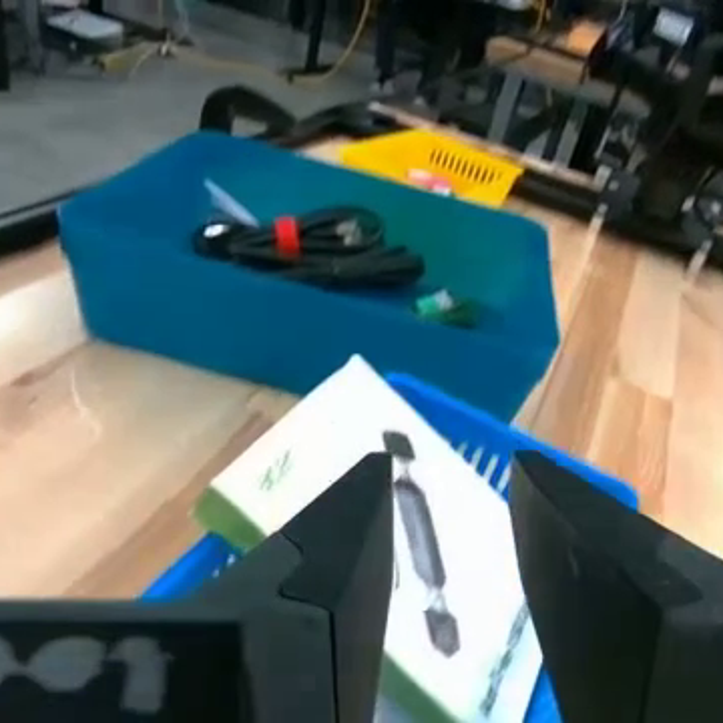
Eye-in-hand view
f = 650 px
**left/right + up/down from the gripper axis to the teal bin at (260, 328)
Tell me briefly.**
Go 8.1 centimeters to the left and 3.6 centimeters down.

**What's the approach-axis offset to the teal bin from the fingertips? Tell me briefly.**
21.5 centimeters from the fingertips.

